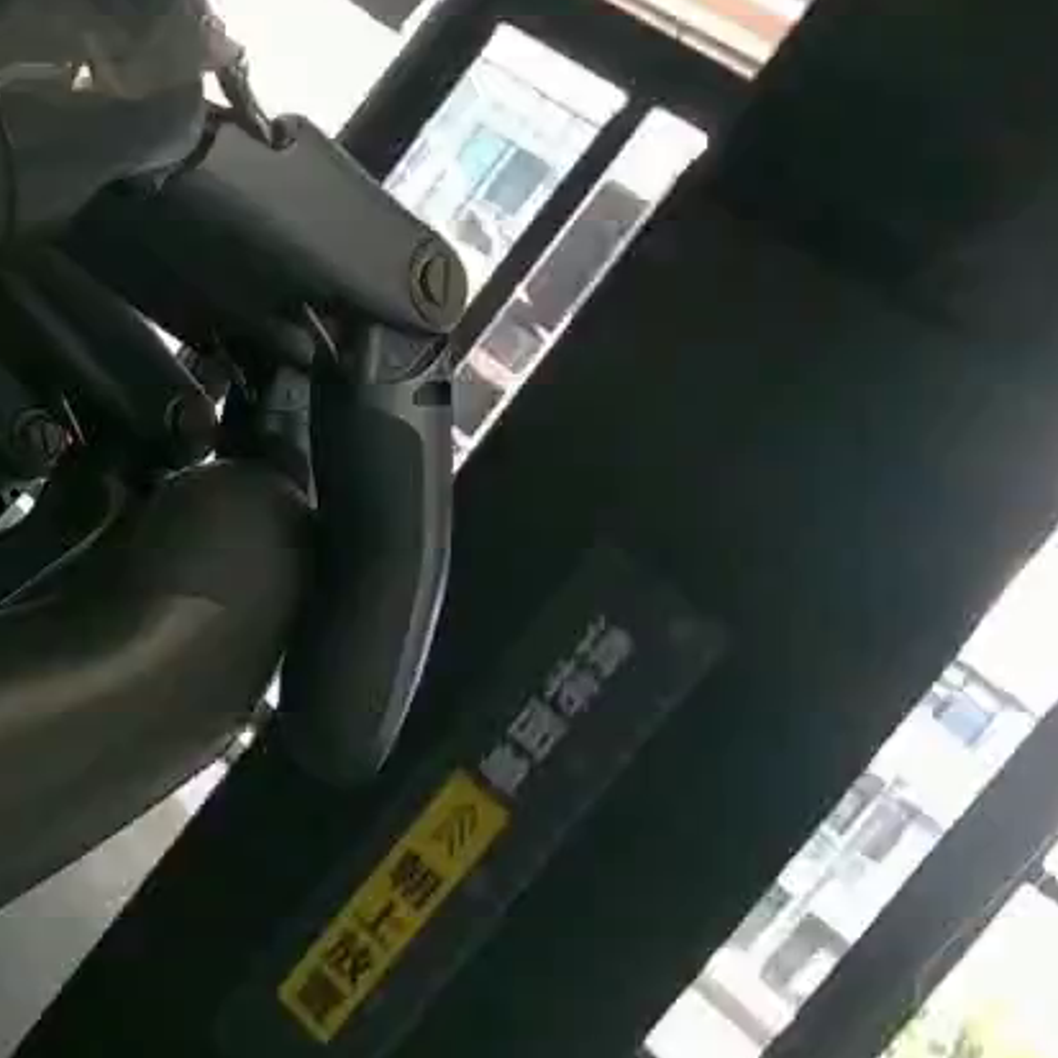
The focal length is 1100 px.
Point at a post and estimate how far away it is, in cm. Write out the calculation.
Position in the image: (821, 495)
Opposite edges: (564, 333), (957, 649)
Apparent span = √((957 − 564)² + (649 − 333)²) = 504 px
Actual span ≈ 17.2 cm
Depth = focal length × actual span / apparent span = 1100 × 17.2 / 504 = 37.5 cm
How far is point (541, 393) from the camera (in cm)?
40.8
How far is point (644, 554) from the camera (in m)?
0.389
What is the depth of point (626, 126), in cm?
162.5
